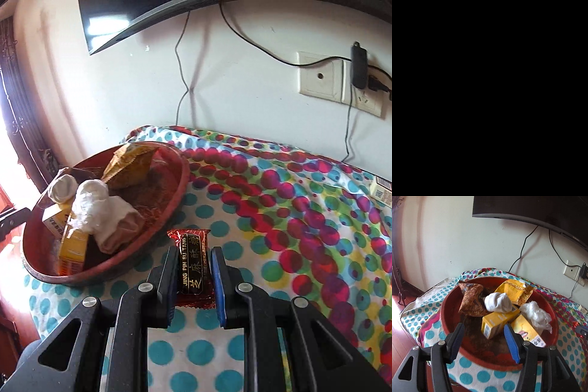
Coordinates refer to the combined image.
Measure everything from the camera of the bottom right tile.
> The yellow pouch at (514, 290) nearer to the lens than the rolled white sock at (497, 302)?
No.
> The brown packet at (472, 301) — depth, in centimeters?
The distance from the camera to the brown packet at (472, 301) is 20.3 centimeters.
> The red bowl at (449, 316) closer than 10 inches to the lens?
Yes.
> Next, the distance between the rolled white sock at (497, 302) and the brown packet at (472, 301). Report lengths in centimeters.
Measured point to point, the rolled white sock at (497, 302) and the brown packet at (472, 301) are 5.7 centimeters apart.
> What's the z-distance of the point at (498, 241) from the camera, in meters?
The estimated depth of the point at (498, 241) from the camera is 0.450 meters.
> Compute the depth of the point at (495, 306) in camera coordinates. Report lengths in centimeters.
In this image, the depth of the point at (495, 306) is roughly 17.9 centimeters.
